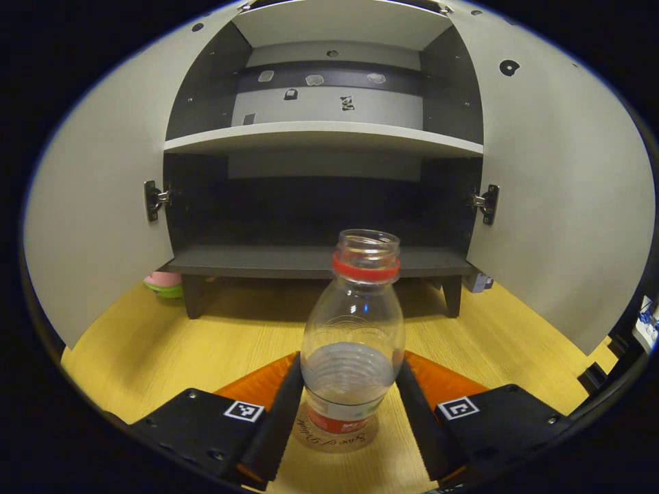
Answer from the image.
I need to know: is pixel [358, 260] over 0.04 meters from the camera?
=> yes
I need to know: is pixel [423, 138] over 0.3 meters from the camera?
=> no
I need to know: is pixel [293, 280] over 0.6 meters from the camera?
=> no
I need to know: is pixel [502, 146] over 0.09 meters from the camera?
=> yes
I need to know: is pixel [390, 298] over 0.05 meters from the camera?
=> yes
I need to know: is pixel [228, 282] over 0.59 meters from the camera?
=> no
